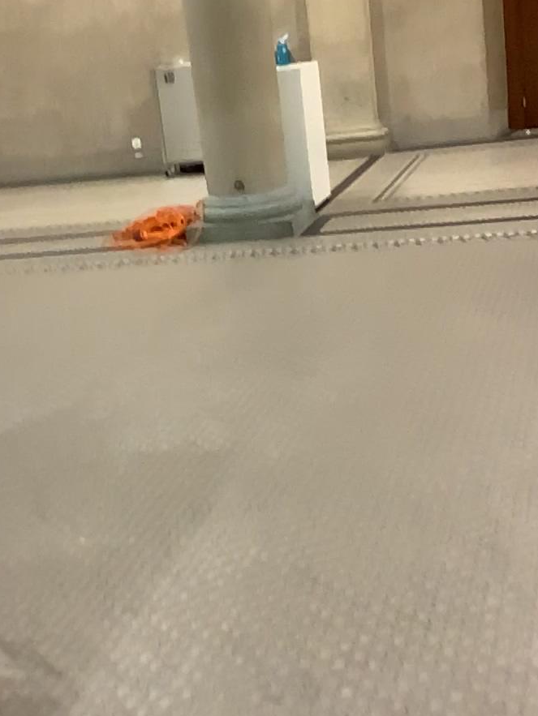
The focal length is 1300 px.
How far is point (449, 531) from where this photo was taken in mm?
3594

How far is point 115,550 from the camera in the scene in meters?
3.71

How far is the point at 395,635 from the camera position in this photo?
306 centimetres

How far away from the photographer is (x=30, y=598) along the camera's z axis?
343 centimetres

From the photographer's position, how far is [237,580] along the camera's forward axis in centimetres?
343

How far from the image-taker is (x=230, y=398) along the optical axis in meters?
4.90

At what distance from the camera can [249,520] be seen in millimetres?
3821

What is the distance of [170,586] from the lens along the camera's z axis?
3.43m
